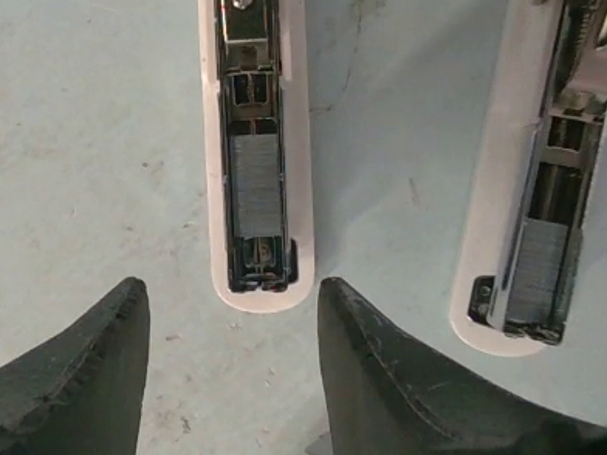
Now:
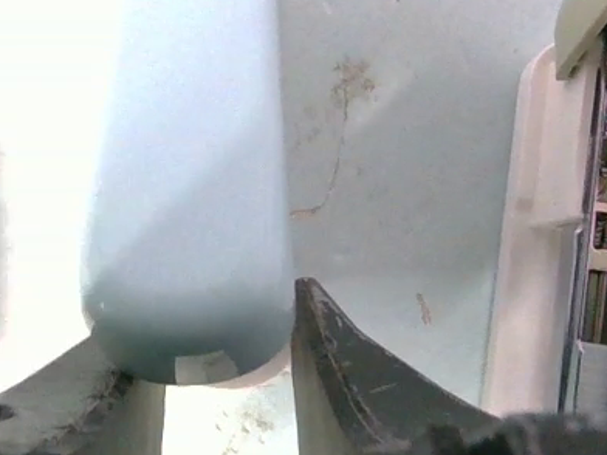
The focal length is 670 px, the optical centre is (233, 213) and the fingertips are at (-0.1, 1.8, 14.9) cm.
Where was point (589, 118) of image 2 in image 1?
[553, 38]
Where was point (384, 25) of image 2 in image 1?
out of view
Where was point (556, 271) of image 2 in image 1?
[516, 163]
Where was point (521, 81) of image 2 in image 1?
[509, 2]
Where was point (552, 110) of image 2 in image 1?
[526, 30]
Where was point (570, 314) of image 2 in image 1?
[522, 197]
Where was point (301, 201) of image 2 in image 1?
[318, 101]
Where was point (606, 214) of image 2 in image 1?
[559, 118]
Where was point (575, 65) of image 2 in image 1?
out of view
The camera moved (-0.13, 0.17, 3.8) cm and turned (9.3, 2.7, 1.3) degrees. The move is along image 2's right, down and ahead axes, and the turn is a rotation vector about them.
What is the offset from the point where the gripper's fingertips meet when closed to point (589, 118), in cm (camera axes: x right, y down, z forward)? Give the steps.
Same point in image 1: (553, 38)
Lens distortion: small
Without the rotation = (553, 38) rotated by (-9.3, -2.7, -1.3) degrees = (504, 146)
Disparity in x = 504 − 589 = -85 px
Pixels from centre = 504 − 233 = 271 px
Depth = (focal length × move right − pixels from centre × move ahead) ÷ disparity = (670 × (-0.13) − 271 × 3.8) ÷ (-85) = (-87.1 − 1029.8) ÷ (-85) = -1116.9 ÷ (-85) = 13.1 cm
Right of the camera = (x − centre x) × depth ÷ focal length = (589 − 233) × 13.1 ÷ 670 = 7.0 cm
Down from the camera = (y − centre y) × depth ÷ focal length = (118 − 213) × 13.1 ÷ 670 = -1.9 cm
Offset = (right, down, depth) − fingertips = (7.0, -1.9, 13.1) − (-0.1, 1.8, 14.9) = (7.1, -3.7, -1.8) cm
If I closed now, would that point be between the fingertips? no
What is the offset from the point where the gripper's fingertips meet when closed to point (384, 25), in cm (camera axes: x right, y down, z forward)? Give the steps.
Same point in image 1: out of view, so can't triangulate
Estimated depth ≈ 16.2 cm
Right of the camera = (x − centre x) × depth ÷ focal length = (384 − 233) × 16.2 ÷ 670 = 3.7 cm
Down from the camera = (y − centre y) × depth ÷ focal length = (25 − 213) × 16.2 ÷ 670 = -4.5 cm
Offset = (right, down, depth) − fingertips = (3.7, -4.5, 16.2) − (-0.1, 1.8, 14.9) = (3.8, -6.3, 1.3) cm
If I closed now, would that point be between the fingertips? no
